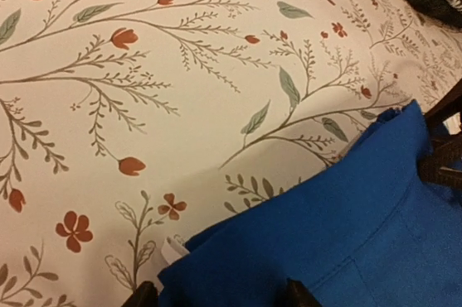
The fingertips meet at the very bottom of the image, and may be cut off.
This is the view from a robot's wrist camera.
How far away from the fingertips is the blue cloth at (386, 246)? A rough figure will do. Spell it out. one hundred three millimetres
